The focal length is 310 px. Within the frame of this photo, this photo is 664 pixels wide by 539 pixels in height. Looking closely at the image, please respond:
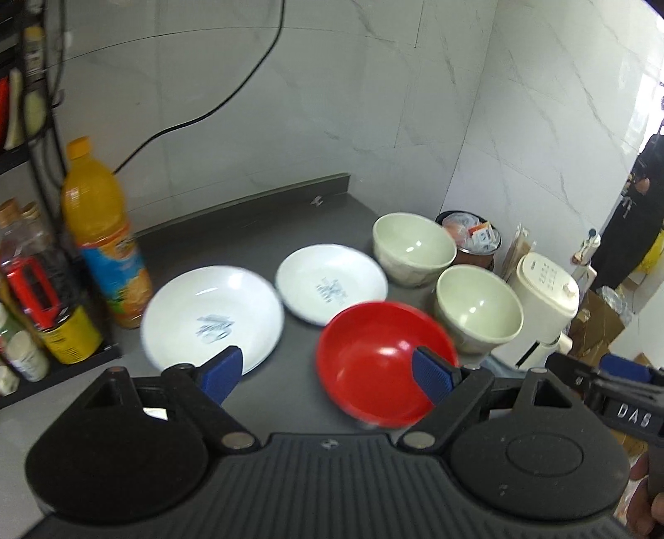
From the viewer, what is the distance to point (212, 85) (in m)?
0.408

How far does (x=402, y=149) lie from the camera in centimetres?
80.6

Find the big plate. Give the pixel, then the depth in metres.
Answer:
(211, 314), 0.436 metres

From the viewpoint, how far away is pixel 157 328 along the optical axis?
0.380 metres

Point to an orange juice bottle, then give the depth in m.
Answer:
(103, 231), 0.287 m

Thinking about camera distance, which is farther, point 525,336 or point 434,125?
point 434,125

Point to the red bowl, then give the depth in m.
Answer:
(373, 360), 0.395 m

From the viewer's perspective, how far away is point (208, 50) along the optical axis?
360 mm

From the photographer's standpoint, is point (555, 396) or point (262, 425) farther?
point (262, 425)

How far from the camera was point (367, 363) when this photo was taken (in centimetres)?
39.2

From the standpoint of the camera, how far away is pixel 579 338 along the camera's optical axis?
0.923m

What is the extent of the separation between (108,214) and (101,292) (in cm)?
11.9

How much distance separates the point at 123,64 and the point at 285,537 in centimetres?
51.8

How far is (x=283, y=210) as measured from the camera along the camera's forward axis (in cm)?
66.0

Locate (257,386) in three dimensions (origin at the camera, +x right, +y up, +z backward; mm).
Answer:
(-91, -145, -371)

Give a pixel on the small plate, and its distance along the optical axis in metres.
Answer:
(332,285), 0.507 metres

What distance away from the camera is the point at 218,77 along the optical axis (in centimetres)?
40.5

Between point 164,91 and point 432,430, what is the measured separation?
52.0 centimetres

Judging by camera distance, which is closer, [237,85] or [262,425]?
[262,425]

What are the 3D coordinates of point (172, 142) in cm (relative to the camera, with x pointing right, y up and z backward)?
(-25.7, 21.9, -43.2)

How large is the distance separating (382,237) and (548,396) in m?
0.490
